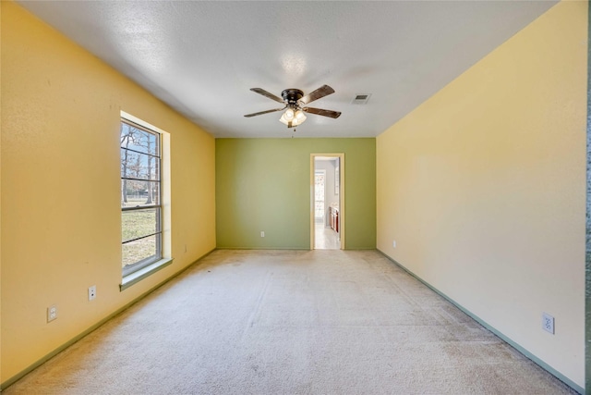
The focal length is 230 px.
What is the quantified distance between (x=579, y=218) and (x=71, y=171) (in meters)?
3.57

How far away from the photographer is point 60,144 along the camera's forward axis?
1771 mm

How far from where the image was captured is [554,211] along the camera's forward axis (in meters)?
1.51

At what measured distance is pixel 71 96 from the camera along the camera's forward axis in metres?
1.86

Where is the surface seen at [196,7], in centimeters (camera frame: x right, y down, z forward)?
(-65, -124, 150)

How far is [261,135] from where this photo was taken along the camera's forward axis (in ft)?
15.8

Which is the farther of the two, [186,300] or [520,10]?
[186,300]

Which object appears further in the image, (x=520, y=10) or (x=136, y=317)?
(x=136, y=317)

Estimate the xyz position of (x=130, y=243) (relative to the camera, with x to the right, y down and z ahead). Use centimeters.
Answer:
(-193, 54, 269)

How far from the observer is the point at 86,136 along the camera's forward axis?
6.52 feet

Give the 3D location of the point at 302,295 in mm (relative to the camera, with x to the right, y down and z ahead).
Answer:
(83, 1179, 2762)

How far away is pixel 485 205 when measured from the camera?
2.07m

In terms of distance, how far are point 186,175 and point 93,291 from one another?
2.15 metres

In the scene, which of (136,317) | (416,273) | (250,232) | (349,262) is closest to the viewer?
(136,317)

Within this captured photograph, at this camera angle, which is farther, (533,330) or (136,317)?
(136,317)

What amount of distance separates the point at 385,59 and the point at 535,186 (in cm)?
153

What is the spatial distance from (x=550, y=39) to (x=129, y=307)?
4229 millimetres

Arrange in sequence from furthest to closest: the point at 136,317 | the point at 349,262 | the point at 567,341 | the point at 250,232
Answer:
the point at 250,232, the point at 349,262, the point at 136,317, the point at 567,341

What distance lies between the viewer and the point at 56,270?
1736 mm

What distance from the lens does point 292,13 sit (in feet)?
5.08

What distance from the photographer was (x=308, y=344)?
185 centimetres

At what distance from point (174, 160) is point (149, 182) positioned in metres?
0.54

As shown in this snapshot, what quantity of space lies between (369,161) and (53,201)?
15.9 feet
